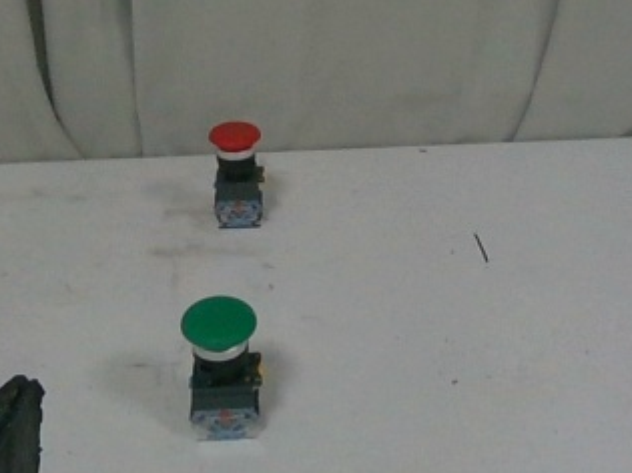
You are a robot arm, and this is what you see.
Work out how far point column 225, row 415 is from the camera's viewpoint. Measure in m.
0.424 metres.

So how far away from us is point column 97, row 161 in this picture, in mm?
696 millimetres.

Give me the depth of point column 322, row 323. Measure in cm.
51.8 centimetres.

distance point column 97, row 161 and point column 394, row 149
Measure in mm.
263 millimetres.

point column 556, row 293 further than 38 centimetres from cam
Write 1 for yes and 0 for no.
1

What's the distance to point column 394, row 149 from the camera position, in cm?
71.3 centimetres.

